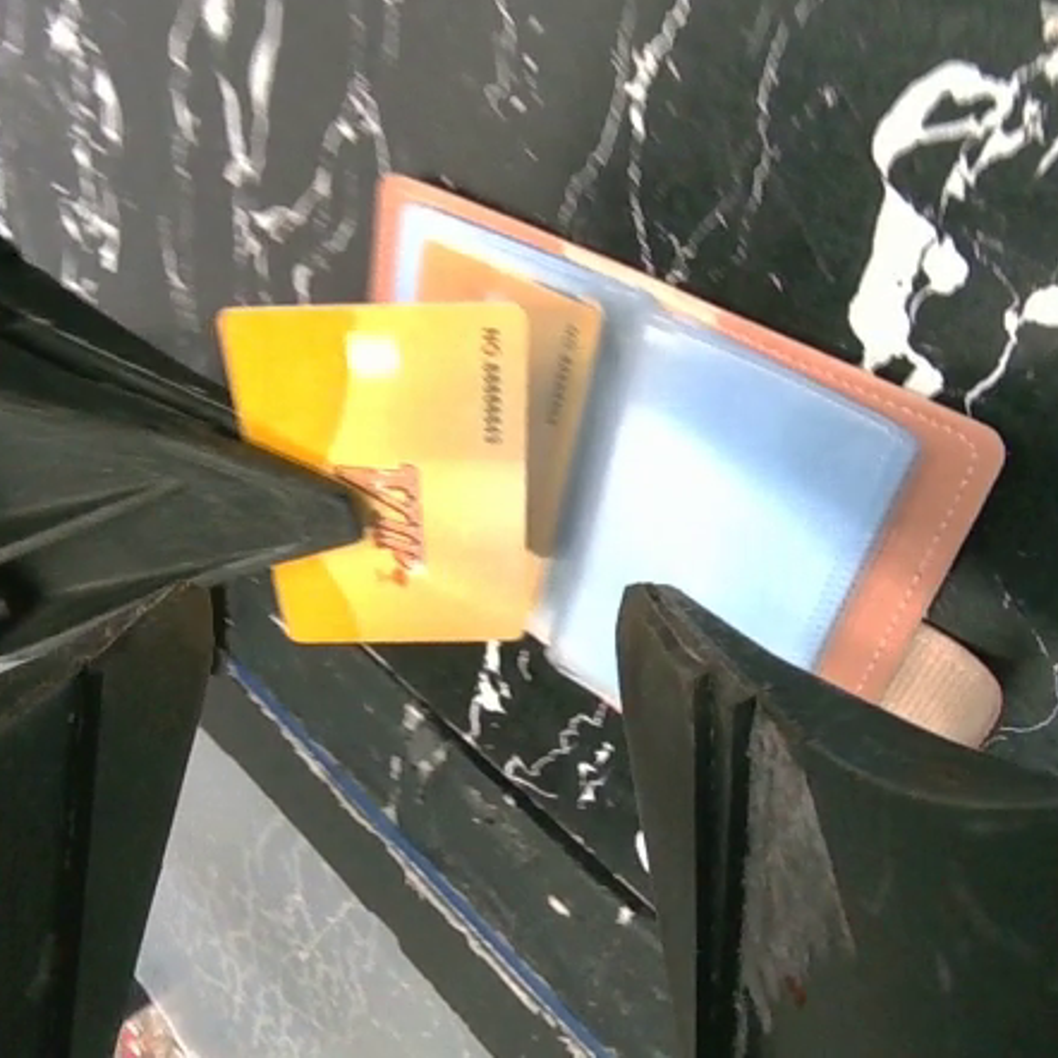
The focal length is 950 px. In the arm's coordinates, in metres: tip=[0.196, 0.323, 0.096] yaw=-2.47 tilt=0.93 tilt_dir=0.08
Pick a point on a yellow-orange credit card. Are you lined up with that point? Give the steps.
Yellow-orange credit card: at (396, 398)
Where the gripper would land, going straight down: (685, 475)
Error right in the picture ≈ -0.029 m
Error up in the picture ≈ 0.022 m
Picture right, in the arm's axes = (cos(yaw), sin(yaw)) = (cos(-2.47), sin(-2.47)) = (-0.783, -0.622)
Picture up, in the arm's axes = (-sin(yaw), cos(yaw)) = (0.622, -0.783)
Move = error right × picture right + error up × picture up = -0.029 × (-0.783, -0.622) + 0.022 × (0.622, -0.783) = (0.036, 0.001) m
Target = tip + move = (0.196, 0.323) + (0.036, 0.001) = (0.232, 0.324) m
Distance to move = √(0.036² + 0.001²) = 0.036 m
Lined up (within 0.02 m)? 0.036 ≥ 0.02, so no
